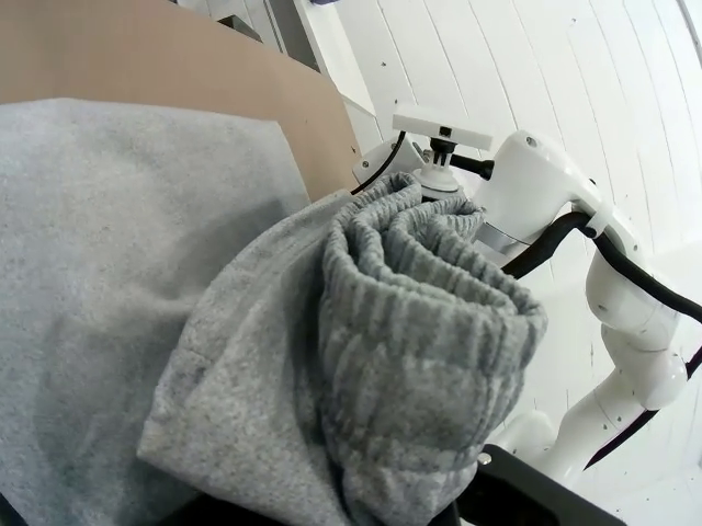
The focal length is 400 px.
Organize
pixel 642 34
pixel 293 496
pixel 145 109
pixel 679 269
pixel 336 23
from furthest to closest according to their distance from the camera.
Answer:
1. pixel 679 269
2. pixel 642 34
3. pixel 336 23
4. pixel 145 109
5. pixel 293 496

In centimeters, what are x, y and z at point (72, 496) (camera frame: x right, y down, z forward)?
(-8.8, 7.3, 8.8)

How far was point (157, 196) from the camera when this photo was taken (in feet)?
0.574

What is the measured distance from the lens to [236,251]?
0.763ft

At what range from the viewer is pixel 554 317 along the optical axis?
5.614 ft

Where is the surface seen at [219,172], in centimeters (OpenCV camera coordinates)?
(-8.2, -6.0, 23.6)

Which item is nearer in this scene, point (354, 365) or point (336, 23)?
point (354, 365)

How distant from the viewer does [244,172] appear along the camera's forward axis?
0.875 ft

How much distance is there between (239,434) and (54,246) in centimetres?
9.5

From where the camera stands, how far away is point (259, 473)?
85mm

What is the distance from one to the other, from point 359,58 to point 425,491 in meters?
1.648

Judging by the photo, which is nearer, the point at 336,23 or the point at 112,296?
the point at 112,296

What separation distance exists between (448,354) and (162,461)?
0.244ft

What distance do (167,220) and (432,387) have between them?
0.492 ft

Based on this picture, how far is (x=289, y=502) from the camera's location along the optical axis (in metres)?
0.084

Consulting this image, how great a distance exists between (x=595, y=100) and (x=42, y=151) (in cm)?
187.3

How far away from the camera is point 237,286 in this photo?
0.118m

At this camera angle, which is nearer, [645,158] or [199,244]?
[199,244]

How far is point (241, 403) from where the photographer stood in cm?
9.0

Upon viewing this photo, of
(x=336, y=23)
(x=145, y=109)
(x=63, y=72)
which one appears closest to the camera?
(x=63, y=72)

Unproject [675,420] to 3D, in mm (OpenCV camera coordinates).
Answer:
(1802, 845, 1533)

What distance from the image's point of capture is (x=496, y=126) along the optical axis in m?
1.514

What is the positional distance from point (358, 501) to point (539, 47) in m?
1.808
